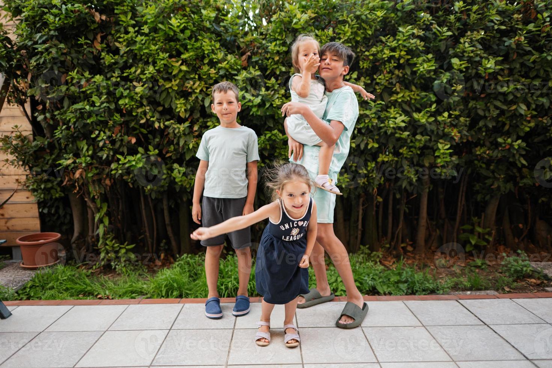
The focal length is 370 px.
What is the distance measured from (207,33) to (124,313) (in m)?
2.62

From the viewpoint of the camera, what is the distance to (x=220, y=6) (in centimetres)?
361

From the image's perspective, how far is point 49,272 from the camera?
3830 mm

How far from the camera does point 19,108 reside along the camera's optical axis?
13.8 feet

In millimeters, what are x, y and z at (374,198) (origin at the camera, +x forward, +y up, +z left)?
(4109, -156, -1093)

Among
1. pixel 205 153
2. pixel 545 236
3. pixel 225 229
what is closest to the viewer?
pixel 225 229

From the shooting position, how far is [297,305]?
3090 mm

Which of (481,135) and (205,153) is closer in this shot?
(205,153)

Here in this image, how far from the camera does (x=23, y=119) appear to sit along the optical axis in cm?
423

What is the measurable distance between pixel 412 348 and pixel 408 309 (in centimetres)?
62

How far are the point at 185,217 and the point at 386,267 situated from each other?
2314mm

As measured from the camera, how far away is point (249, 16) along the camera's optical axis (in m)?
3.68

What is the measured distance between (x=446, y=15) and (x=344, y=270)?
2.77m

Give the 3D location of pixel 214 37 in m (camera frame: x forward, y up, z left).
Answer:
(3.60, 1.42, 0.59)

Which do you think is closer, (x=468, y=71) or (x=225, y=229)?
(x=225, y=229)

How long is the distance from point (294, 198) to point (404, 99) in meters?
1.98

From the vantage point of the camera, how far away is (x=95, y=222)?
164 inches

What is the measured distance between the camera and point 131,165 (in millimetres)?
3656

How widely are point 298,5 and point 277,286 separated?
2596mm

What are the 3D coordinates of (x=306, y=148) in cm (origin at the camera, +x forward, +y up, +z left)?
(288, 27, -24)

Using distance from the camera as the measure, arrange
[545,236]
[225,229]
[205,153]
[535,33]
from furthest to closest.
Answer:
[545,236], [535,33], [205,153], [225,229]

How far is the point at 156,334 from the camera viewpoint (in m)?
2.69

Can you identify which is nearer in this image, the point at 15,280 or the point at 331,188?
the point at 331,188
